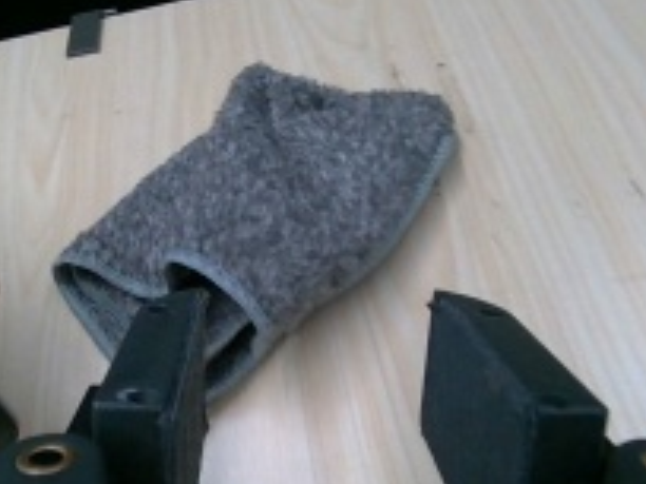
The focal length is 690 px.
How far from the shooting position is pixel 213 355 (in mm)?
261

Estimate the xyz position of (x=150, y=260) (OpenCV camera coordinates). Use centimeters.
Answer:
(-7.4, 0.8, 28.6)

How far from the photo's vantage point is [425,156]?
30.7 cm

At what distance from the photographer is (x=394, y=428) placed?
0.251 meters

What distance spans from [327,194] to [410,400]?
0.087 m

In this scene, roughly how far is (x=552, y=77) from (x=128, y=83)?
231 millimetres

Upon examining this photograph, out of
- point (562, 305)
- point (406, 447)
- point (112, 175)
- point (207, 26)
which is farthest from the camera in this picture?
point (207, 26)

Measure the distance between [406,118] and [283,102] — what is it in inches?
2.57

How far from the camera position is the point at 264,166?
0.273 metres

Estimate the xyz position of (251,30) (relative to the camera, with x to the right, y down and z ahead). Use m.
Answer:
(-0.044, -0.127, 0.421)

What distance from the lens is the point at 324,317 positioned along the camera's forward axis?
0.285 m

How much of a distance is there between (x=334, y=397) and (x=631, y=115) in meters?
0.198

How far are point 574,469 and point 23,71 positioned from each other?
43.0 centimetres

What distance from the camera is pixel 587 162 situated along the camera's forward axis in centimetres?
32.5

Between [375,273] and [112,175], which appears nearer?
[375,273]

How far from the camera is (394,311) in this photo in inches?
11.15

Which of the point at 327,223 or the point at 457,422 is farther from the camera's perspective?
the point at 327,223

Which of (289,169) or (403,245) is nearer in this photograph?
(289,169)

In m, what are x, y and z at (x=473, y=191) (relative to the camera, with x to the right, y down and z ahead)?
(0.066, -0.022, 0.321)

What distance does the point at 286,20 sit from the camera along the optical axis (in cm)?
42.3

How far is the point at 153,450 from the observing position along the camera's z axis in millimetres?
69

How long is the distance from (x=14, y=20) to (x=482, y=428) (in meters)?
1.182

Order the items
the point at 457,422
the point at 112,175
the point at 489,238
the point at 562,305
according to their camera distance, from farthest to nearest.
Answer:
the point at 112,175 → the point at 489,238 → the point at 562,305 → the point at 457,422
